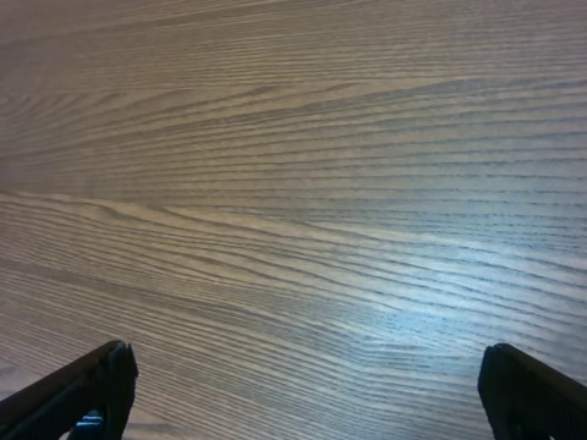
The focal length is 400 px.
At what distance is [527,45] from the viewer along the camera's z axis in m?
0.275

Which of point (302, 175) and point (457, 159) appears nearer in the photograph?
point (457, 159)

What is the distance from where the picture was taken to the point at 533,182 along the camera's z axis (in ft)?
0.813

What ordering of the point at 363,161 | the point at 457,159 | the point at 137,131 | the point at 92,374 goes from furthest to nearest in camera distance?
the point at 137,131, the point at 363,161, the point at 457,159, the point at 92,374

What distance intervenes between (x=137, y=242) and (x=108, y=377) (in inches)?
11.34

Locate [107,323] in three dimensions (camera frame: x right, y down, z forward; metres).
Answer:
(-0.158, 0.088, 0.341)

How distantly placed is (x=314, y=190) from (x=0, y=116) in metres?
0.436

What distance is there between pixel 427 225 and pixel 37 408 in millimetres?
242

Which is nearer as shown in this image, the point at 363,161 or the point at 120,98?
the point at 363,161

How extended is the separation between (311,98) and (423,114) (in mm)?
95

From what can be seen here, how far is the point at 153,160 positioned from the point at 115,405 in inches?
12.56

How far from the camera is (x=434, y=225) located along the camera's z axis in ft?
0.864

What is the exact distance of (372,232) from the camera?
10.95 inches

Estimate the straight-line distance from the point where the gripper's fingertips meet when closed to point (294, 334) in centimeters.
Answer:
18.9

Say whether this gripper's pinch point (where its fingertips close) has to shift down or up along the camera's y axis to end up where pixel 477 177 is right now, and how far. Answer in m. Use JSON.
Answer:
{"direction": "up", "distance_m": 0.063}

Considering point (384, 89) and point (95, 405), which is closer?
point (95, 405)

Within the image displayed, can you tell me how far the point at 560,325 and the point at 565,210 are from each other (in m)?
0.070

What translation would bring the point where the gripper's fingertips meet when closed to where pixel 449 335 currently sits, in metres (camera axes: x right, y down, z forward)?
(0.093, 0.037, 0.146)

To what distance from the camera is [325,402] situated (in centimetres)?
25.7

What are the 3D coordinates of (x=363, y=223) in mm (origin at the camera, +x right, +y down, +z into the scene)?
(51, 2, 283)

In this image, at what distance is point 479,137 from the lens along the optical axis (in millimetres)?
269

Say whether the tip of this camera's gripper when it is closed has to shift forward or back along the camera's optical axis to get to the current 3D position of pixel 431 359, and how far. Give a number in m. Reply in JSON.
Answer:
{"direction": "forward", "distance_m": 0.146}

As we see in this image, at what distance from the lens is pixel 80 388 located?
74 mm

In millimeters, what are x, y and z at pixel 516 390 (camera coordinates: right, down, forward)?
(45, 35, 78)

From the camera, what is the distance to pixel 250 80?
363 mm

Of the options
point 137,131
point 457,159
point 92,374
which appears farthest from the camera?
point 137,131

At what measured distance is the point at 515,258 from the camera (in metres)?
0.239
